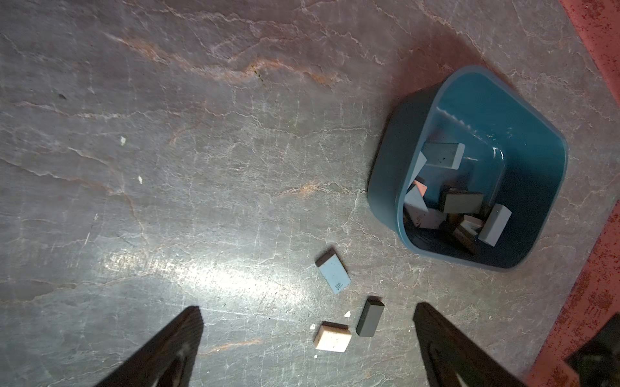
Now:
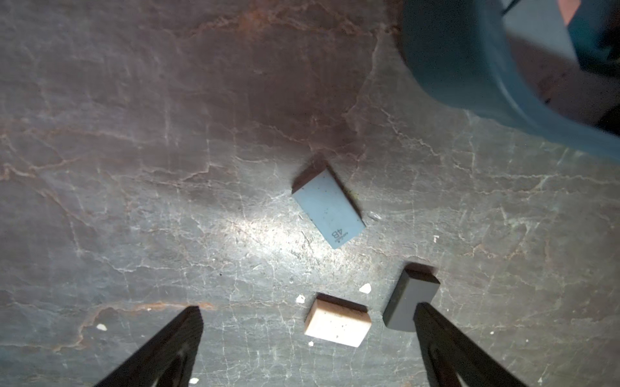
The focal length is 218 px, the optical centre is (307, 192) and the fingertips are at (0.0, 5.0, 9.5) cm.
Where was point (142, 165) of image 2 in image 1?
[238, 258]
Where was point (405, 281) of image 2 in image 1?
[368, 307]
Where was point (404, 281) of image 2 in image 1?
[367, 306]
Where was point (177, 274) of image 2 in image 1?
[242, 322]
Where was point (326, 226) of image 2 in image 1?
[333, 282]
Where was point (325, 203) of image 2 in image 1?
[333, 270]
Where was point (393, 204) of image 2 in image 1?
[362, 266]
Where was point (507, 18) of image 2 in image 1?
[405, 197]
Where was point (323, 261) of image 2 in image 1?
[327, 301]
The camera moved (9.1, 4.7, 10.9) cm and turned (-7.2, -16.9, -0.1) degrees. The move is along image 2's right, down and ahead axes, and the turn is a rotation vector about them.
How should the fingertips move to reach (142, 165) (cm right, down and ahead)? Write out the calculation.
Same point in image 1: (238, 258)
Lens distortion: small
Corrected for the turn = (238, 258) rotated by (7.2, 16.9, 0.1) degrees = (305, 227)
Parallax in x = 305 - 142 = 163 px
Pixels from centre = 305 - 307 = -2 px
Depth = (focal length * move right - pixels from centre * move ahead) / parallax = (218 * 9.1 - (-2) * 10.9) / 163 = (1983.8 - (-21.8)) / 163 = 2005.6 / 163 = 12.3 cm
Right of the camera = (x - centre x) * depth / focal length = (142 - 307) * 12.3 / 218 = -9.3 cm
Down from the camera = (y - centre y) * depth / focal length = (165 - 192) * 12.3 / 218 = -1.5 cm
From the fingertips = (right, down, depth) - fingertips = (-9.3, -1.5, 12.3) - (0.0, 5.0, 9.5) = (-9.3, -6.5, 2.8) cm
Would the fingertips close on that exact spot? no
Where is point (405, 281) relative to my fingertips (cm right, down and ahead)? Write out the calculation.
Same point in image 1: (368, 307)
Lens distortion: small
Corrected for the turn = (368, 307) rotated by (7.2, 16.9, 0.1) degrees = (439, 287)
Parallax in x = 439 - 405 = 34 px
Pixels from centre = 439 - 307 = 132 px
Depth = (focal length * move right - pixels from centre * move ahead) / parallax = (218 * 9.1 - 132 * 10.9) / 34 = (1983.8 - 1438.8) / 34 = 545 / 34 = 16.0 cm
Right of the camera: about 7.1 cm
Down from the camera: about 6.1 cm
From the fingertips = (right, down, depth) - fingertips = (7.1, 6.1, 16.0) - (0.0, 5.0, 9.5) = (7.1, 1.1, 6.5) cm
Would the fingertips close on that exact spot? no
